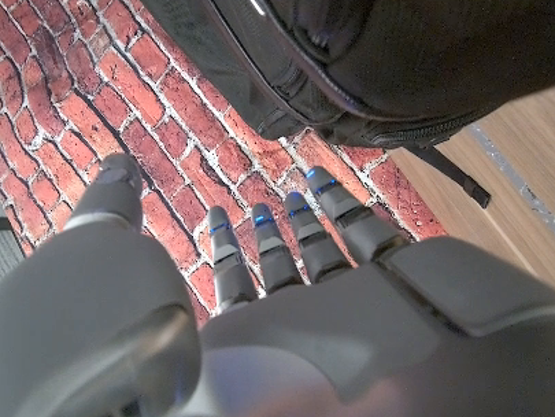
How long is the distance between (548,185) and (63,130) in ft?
2.828

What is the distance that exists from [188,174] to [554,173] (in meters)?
0.574

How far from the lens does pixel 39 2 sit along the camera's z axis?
2.530 feet

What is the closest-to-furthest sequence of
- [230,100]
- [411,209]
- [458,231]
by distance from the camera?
1. [230,100]
2. [458,231]
3. [411,209]

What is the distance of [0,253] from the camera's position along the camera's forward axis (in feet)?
4.495

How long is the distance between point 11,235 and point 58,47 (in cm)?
123.6

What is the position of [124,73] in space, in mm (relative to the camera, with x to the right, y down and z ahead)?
(-351, -281, 657)

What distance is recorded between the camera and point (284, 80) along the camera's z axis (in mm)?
230

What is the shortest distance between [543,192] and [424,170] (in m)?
0.207

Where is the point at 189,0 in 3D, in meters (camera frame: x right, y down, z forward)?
(-0.083, -0.176, 0.276)

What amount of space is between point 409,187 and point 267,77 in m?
0.443

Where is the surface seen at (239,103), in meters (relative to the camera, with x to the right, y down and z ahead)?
(-0.047, -0.113, 0.355)

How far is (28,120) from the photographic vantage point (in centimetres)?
70.3

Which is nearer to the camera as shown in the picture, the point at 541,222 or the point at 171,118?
the point at 541,222

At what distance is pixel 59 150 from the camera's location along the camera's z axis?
69.3cm

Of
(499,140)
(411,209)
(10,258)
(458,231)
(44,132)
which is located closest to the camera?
(499,140)

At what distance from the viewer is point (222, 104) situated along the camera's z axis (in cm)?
64.3

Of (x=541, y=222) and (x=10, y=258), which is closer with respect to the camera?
(x=541, y=222)

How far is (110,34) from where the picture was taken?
2.217 ft

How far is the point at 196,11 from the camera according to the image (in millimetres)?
283

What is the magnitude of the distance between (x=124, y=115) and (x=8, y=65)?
427 mm

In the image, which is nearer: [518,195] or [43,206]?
[518,195]

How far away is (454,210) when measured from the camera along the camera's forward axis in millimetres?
497
